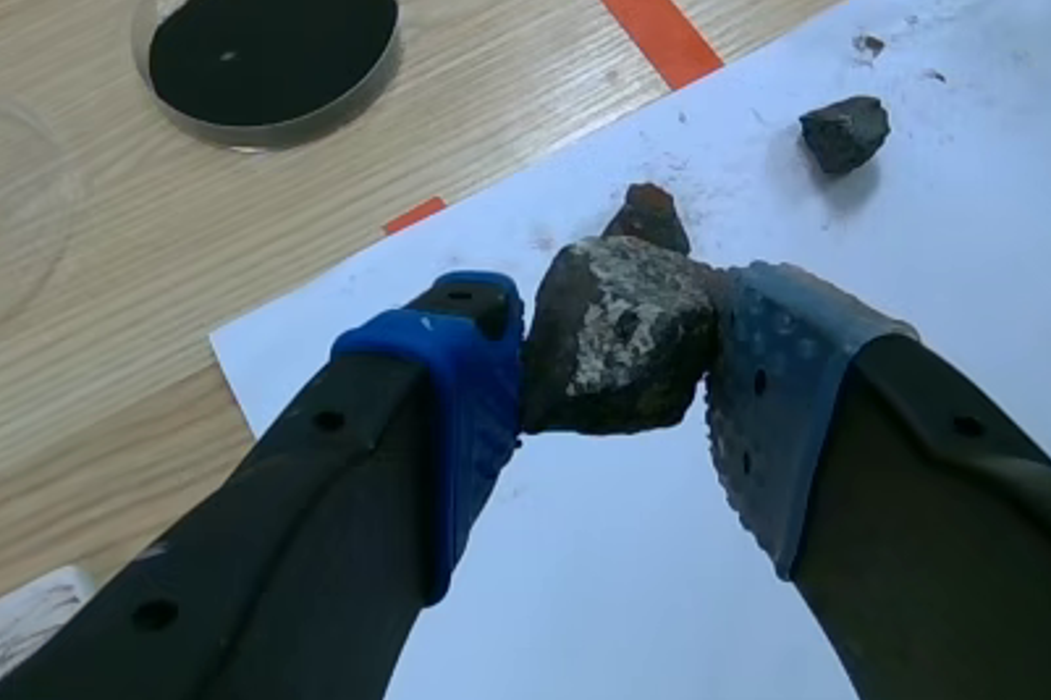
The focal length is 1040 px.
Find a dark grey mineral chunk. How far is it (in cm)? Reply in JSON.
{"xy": [619, 334], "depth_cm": 13.9}
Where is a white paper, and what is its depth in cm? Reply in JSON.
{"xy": [986, 273], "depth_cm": 29.3}
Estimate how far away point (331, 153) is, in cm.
32.1
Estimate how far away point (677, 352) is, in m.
0.142
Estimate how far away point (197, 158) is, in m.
0.322
